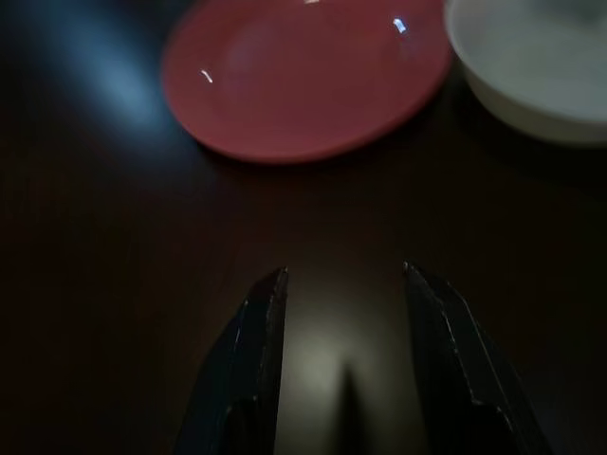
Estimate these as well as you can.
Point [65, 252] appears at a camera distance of 22.6 cm.
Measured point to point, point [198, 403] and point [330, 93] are 20.6 cm apart.
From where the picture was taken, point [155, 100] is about 27.6 cm away.
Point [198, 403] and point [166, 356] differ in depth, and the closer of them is point [198, 403].
